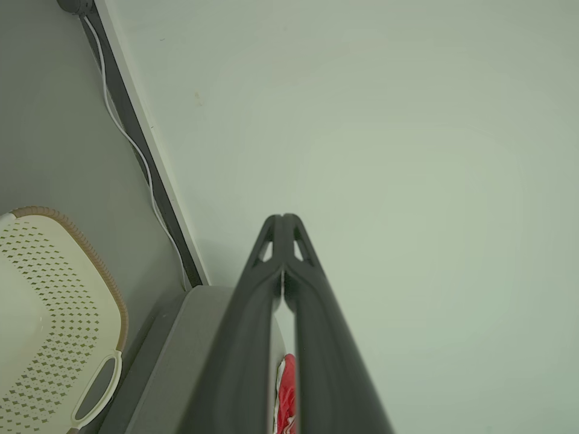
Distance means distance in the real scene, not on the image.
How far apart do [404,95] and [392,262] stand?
237 millimetres

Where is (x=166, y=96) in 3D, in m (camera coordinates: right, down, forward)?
(-0.184, -0.181, 0.424)

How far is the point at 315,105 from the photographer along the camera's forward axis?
0.38 meters

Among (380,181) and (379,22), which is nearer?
(379,22)

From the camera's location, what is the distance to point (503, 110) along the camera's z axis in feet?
1.20

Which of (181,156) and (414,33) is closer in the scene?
(414,33)

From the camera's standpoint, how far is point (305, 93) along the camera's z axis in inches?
15.06

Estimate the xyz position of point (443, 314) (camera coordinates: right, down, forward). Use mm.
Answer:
(247, 158, 488)

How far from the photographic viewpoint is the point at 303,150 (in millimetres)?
406

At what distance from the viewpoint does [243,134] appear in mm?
417

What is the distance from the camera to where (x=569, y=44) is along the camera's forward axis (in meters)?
0.34

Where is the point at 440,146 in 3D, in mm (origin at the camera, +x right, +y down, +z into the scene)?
(193, -91, 383)

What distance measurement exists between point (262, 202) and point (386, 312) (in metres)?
0.28

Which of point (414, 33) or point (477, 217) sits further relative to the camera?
point (477, 217)

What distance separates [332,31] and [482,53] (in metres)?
0.18

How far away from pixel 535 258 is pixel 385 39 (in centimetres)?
38.7

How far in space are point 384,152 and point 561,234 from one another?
0.973ft

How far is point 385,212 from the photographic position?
43.2 centimetres

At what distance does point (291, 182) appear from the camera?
42.1 centimetres

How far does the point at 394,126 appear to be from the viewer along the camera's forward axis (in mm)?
389

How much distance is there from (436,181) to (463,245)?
0.328 feet
